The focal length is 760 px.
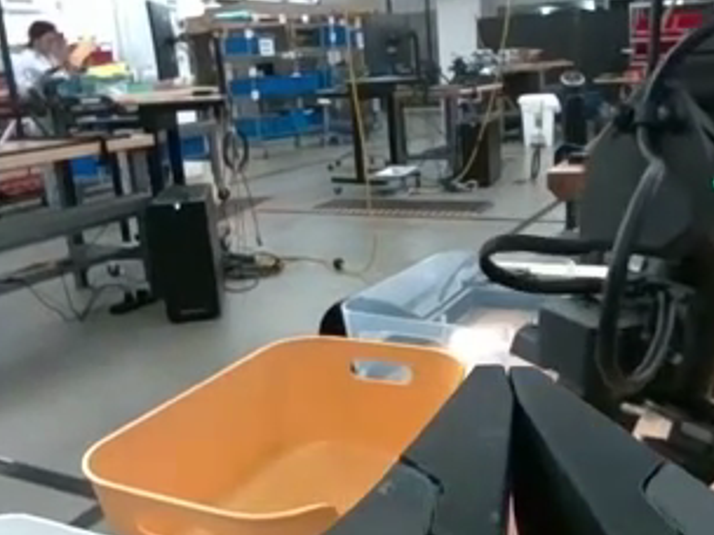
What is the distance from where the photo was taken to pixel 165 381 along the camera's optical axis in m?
3.030

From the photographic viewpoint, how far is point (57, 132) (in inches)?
161.64

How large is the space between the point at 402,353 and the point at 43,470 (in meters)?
2.205

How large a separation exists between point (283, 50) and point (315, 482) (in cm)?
560.5

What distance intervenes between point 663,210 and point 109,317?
12.612 feet

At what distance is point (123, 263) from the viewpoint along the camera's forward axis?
428.2 cm

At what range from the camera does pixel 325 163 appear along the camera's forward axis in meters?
6.151

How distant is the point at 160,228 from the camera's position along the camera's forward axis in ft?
12.290

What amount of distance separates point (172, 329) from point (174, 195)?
25.88 inches

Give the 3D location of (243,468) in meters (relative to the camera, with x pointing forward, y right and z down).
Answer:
(0.492, -0.071, 0.127)

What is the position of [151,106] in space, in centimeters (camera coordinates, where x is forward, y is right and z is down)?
(419.7, -108.1, -85.7)

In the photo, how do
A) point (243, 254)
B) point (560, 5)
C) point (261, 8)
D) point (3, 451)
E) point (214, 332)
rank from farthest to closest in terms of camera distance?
point (261, 8)
point (560, 5)
point (243, 254)
point (214, 332)
point (3, 451)

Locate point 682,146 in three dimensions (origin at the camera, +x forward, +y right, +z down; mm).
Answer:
(311, 139, -52)

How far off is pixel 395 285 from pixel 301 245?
3956mm

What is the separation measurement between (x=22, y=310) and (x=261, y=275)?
1213 mm

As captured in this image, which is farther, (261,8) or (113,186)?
(261,8)

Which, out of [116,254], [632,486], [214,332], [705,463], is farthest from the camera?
[116,254]

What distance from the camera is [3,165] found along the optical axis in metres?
3.384

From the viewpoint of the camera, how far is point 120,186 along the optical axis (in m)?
4.191

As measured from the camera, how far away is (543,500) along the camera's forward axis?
0.265ft

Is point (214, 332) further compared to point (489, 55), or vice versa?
point (489, 55)

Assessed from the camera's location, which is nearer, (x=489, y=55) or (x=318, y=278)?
(x=318, y=278)

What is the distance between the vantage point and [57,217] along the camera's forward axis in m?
3.780
